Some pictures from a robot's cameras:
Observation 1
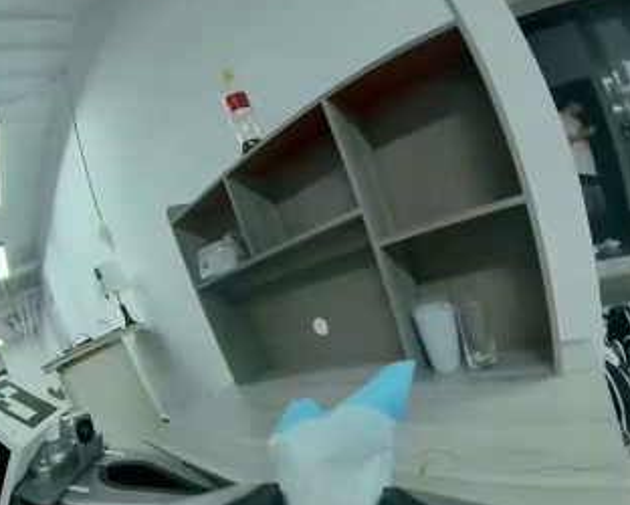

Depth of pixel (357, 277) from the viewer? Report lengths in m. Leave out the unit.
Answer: 0.714
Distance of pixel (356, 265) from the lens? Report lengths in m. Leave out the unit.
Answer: 0.711
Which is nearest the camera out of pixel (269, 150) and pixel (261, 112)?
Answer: pixel (269, 150)
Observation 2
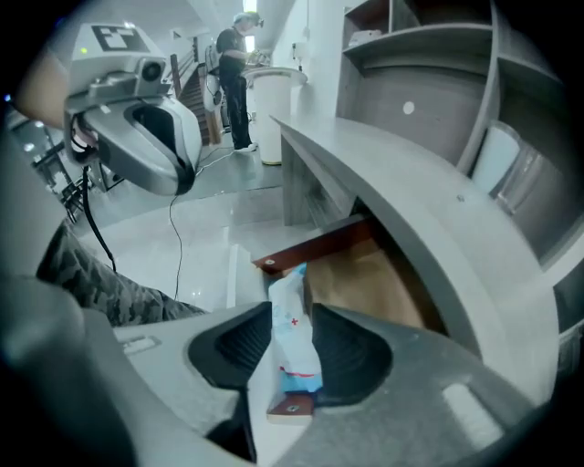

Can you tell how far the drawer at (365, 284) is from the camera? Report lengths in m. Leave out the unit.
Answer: 0.165
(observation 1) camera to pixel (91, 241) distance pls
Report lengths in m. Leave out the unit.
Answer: 1.784
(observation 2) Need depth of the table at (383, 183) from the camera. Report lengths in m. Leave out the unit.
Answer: 0.072
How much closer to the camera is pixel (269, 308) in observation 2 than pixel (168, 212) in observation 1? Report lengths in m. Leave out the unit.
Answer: 0.826
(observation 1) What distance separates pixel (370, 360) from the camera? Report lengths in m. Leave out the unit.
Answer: 0.725
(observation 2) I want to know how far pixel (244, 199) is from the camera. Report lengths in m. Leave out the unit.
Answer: 0.871
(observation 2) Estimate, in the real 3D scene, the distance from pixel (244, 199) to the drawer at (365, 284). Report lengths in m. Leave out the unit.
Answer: 0.880
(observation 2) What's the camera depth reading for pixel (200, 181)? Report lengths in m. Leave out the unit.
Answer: 0.943
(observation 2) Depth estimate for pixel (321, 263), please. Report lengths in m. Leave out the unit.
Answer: 0.203
